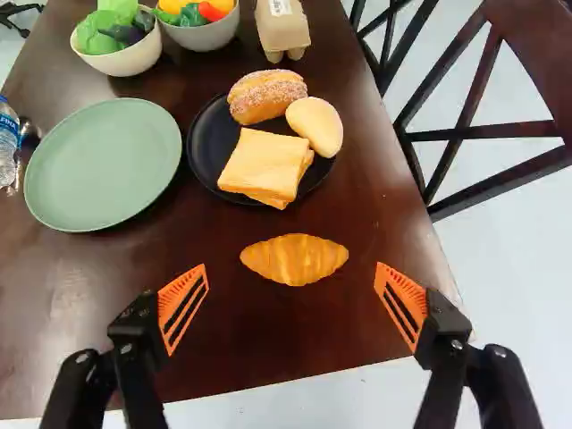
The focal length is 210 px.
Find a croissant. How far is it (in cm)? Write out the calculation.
Pixel: (295, 259)
Edges: (240, 260), (347, 260)
Size in pixels = 347 - 240 = 107 px
Actual size ≈ 14.0 cm
Depth = focal length × actual size / size in pixels = 210 × 14.0 / 107 = 27.5 cm
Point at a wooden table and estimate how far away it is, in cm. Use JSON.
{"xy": [269, 358], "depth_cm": 26.4}
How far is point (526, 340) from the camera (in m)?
0.937
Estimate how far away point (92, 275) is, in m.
0.296
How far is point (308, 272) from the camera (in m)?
0.264
